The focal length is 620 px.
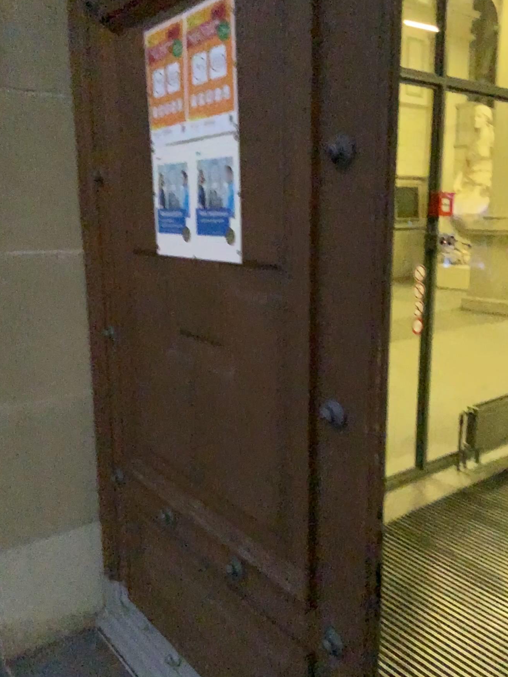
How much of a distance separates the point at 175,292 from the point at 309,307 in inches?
23.0

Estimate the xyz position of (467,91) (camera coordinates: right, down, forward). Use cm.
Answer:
(124, -144, 358)

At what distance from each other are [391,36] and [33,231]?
1414 millimetres

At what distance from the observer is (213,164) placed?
1517 millimetres

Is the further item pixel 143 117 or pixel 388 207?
pixel 143 117

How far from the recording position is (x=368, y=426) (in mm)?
1172

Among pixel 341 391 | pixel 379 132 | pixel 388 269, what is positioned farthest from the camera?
pixel 341 391

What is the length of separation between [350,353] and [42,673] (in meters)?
1.76

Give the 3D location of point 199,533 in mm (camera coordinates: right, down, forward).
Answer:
(-160, 570, 1816)

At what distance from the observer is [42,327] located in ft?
7.00

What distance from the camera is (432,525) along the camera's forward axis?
10.6 ft

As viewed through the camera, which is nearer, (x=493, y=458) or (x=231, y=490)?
(x=231, y=490)

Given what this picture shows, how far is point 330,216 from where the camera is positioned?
47.8 inches

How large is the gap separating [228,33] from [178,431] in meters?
1.08

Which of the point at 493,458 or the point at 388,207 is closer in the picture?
the point at 388,207

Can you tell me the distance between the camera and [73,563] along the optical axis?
7.72 ft

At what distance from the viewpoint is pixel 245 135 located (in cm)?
139

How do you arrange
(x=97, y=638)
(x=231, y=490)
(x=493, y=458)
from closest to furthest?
(x=231, y=490) → (x=97, y=638) → (x=493, y=458)

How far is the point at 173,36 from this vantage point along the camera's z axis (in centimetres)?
158

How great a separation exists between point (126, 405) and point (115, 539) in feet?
1.89

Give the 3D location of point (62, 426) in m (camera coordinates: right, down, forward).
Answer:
(-0.69, 0.32, 2.24)

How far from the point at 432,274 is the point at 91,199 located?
2227 mm

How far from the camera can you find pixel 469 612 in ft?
8.30
